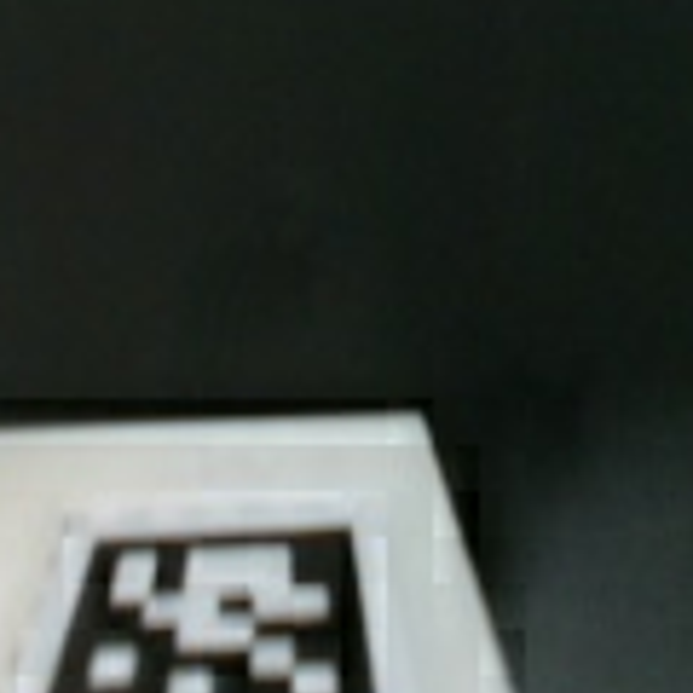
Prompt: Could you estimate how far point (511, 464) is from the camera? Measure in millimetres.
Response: Approximately 99 millimetres.

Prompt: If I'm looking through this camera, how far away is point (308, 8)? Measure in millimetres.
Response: The depth is 91 millimetres.

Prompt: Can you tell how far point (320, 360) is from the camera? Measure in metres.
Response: Approximately 0.095 metres.

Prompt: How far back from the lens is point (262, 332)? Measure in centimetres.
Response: Depth: 9.5 centimetres.

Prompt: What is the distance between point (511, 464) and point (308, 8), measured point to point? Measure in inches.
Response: Approximately 1.4 inches.

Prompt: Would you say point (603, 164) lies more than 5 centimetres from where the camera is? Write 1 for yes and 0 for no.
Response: 1

